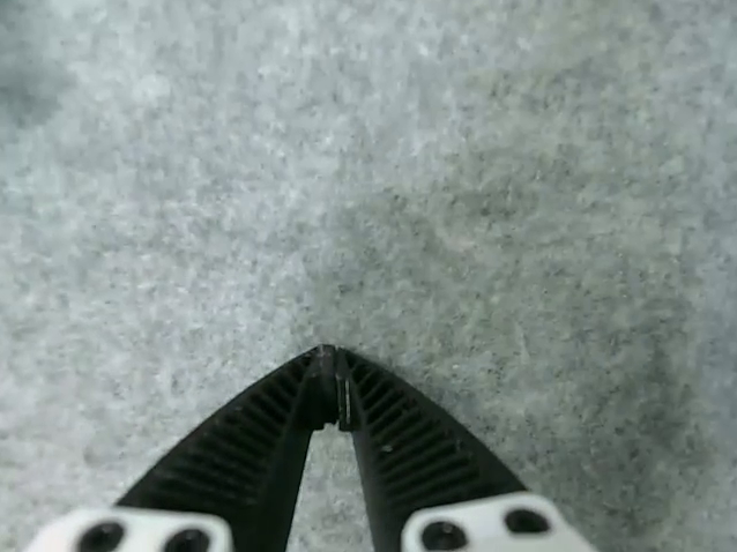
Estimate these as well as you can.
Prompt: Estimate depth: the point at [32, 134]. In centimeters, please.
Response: 11.5 centimeters

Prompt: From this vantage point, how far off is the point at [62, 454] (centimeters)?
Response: 12.3 centimeters

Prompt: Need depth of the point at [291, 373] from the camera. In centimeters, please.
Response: 11.4 centimeters

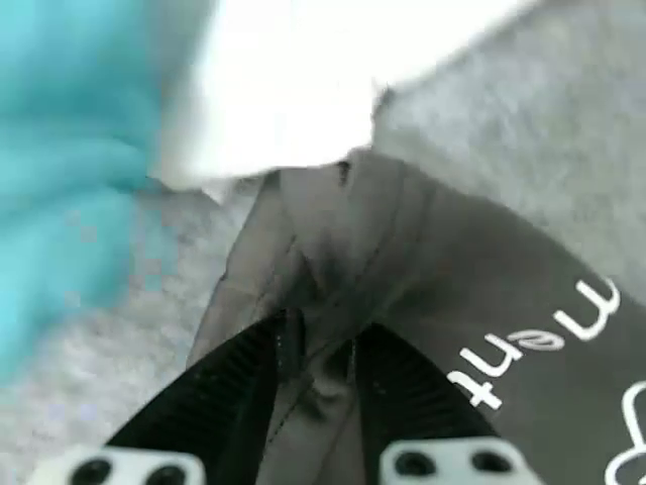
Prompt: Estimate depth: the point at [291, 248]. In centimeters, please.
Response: 13.8 centimeters

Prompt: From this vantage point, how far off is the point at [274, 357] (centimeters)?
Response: 11.5 centimeters

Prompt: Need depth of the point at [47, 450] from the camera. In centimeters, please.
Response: 14.8 centimeters

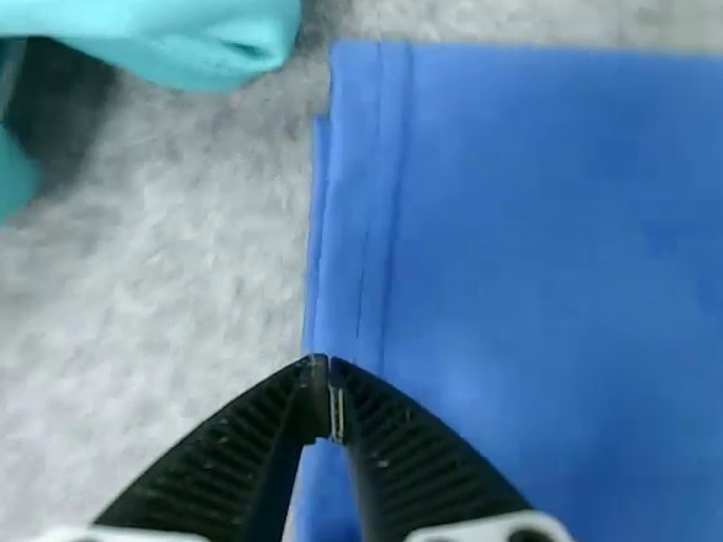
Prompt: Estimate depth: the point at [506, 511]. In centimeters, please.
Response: 8.2 centimeters

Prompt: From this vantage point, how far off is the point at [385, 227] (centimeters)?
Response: 15.1 centimeters

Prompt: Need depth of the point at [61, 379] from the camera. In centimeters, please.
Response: 15.1 centimeters

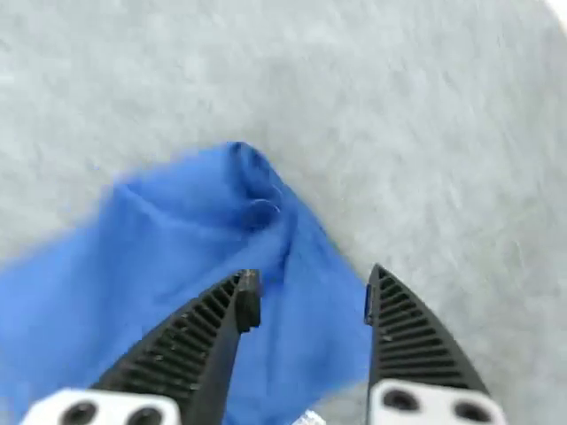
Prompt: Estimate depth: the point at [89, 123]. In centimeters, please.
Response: 23.9 centimeters

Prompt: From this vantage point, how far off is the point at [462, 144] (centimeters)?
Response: 32.5 centimeters

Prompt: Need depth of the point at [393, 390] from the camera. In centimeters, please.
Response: 7.5 centimeters

